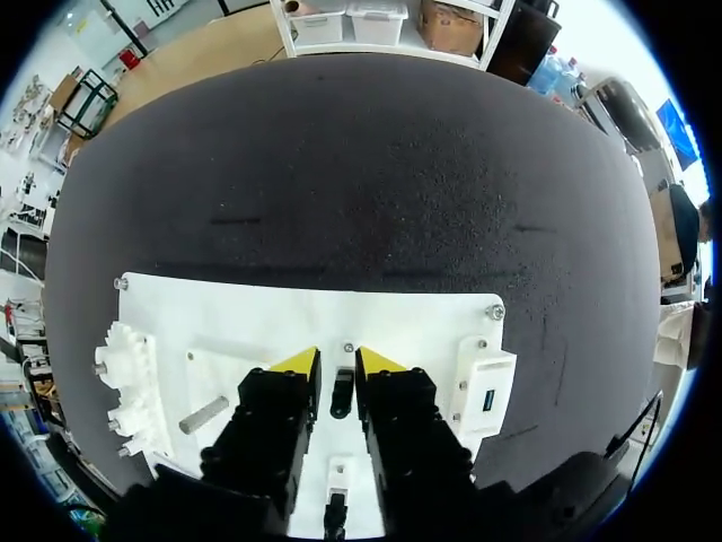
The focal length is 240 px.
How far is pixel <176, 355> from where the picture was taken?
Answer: 0.125 m.
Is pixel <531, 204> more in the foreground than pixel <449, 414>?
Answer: No.
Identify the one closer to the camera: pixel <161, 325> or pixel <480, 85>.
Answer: Pixel <161, 325>.
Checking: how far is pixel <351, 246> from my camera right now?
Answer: 0.138 m.
